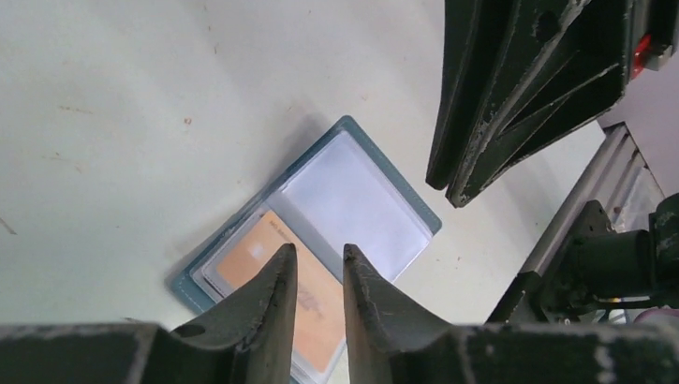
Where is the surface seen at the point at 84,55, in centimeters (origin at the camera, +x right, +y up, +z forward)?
(-14.0, 7.5, 21.6)

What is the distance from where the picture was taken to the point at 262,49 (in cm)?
28.5

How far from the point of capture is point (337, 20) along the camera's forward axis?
0.34 m

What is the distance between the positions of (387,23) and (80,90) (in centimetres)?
26.4

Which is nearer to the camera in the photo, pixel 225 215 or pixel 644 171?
pixel 225 215

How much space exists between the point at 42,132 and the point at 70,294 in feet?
0.27

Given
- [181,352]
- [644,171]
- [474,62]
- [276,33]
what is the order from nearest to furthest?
[181,352] < [474,62] < [276,33] < [644,171]

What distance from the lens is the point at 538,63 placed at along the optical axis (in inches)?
5.53

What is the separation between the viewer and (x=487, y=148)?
165mm

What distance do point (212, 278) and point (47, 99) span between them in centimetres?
12.4

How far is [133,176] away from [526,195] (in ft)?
1.22

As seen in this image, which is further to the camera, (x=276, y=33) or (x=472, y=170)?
(x=276, y=33)

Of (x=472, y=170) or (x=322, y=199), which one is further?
(x=322, y=199)

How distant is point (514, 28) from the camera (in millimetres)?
141

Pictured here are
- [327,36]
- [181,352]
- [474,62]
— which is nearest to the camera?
[181,352]

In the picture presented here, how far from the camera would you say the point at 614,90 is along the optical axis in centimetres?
16.8

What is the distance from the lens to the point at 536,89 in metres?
0.16

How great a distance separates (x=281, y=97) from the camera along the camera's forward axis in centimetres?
28.2

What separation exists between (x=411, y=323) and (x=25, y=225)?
0.19 meters

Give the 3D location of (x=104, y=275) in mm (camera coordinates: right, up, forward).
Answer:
(-116, -41, 191)

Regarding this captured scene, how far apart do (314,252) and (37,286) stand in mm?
146

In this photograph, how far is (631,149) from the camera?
0.62m

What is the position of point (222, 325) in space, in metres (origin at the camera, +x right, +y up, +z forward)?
(-0.022, -0.025, 0.074)
